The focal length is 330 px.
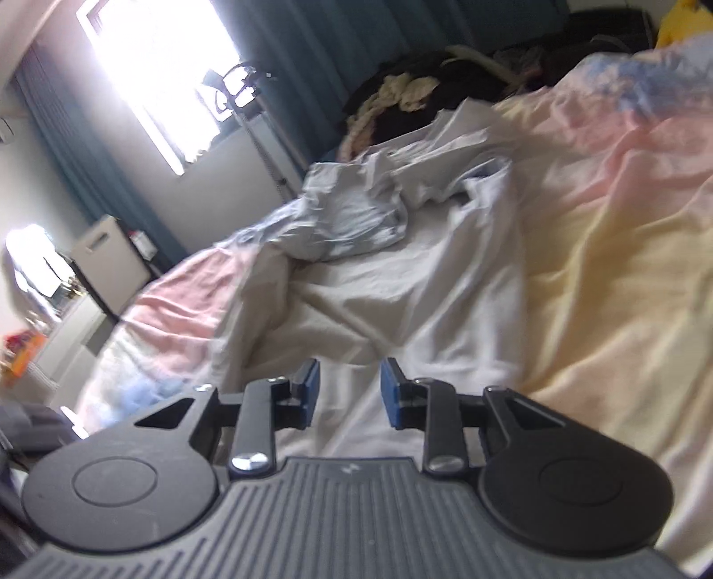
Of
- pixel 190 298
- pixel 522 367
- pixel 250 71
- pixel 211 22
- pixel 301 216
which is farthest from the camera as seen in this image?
pixel 211 22

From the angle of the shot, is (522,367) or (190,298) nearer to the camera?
(522,367)

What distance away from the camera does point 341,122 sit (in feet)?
4.663

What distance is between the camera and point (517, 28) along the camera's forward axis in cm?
109.8

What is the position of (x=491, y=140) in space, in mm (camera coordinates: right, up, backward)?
(177, 182, -356)

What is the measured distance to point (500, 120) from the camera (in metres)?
0.367

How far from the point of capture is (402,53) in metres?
1.254

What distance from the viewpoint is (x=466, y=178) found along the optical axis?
0.322 m

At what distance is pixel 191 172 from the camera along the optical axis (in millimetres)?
1628

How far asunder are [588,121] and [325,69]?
1.321 metres

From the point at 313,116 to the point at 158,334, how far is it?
50.76 inches

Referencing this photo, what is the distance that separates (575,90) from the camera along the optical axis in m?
0.378

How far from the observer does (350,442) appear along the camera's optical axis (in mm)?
167

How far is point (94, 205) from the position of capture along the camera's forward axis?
156.3 centimetres

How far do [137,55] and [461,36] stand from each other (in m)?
1.726

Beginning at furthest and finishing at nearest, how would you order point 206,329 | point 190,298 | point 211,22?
point 211,22
point 190,298
point 206,329

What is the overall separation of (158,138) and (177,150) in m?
0.147

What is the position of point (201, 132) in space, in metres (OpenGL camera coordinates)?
(-0.817, 0.863, -1.577)

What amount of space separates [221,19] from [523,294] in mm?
1678

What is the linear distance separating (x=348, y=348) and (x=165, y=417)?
17.8 cm

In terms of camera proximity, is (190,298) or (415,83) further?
(415,83)

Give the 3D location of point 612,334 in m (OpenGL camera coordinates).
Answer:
(0.156, -0.028, -0.149)

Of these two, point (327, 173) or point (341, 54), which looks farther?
point (341, 54)
